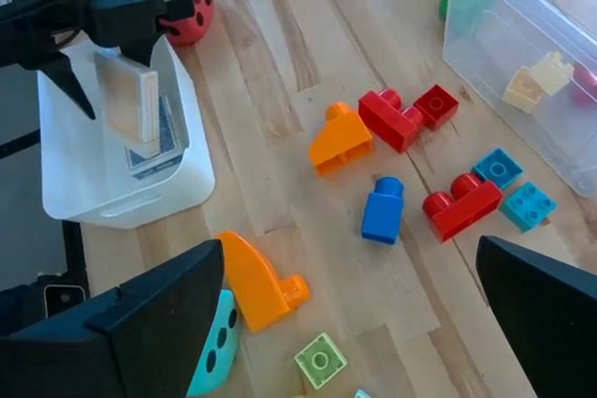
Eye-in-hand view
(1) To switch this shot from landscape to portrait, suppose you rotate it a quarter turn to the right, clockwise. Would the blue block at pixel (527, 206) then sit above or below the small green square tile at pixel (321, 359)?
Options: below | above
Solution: below
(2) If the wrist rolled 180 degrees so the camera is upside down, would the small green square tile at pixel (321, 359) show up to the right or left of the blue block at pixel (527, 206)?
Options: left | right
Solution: right
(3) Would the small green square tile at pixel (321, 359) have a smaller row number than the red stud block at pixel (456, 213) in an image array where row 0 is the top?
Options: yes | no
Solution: no
